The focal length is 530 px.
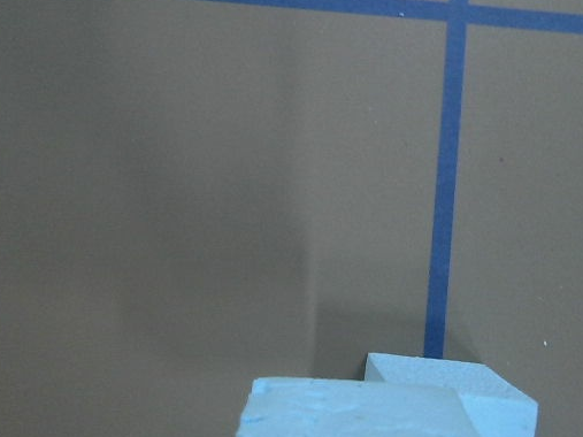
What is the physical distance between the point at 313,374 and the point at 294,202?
0.09 meters

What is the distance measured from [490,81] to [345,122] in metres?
0.08

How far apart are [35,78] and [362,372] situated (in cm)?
21.7

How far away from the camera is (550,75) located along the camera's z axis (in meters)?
0.27

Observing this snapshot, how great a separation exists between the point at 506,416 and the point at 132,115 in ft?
0.71

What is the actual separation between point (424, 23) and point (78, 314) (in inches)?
8.90

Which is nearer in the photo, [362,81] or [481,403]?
[481,403]

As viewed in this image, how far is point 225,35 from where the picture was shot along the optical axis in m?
0.27

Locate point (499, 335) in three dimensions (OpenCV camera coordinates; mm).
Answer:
(107, 60, 269)

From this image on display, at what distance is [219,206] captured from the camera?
0.27 m

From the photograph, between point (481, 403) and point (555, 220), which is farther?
point (555, 220)

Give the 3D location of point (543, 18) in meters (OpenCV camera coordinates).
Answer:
(0.130, -0.103, 0.271)

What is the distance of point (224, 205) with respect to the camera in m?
0.27

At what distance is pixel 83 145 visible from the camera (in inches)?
10.49

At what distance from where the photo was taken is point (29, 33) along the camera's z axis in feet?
0.87

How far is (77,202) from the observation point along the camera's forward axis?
266 mm

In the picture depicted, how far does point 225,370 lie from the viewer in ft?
0.88

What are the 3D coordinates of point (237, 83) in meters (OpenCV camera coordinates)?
(-0.027, -0.067, 0.268)

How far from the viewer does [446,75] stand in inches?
10.64

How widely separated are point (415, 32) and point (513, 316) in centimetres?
15.4

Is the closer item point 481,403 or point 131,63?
point 481,403
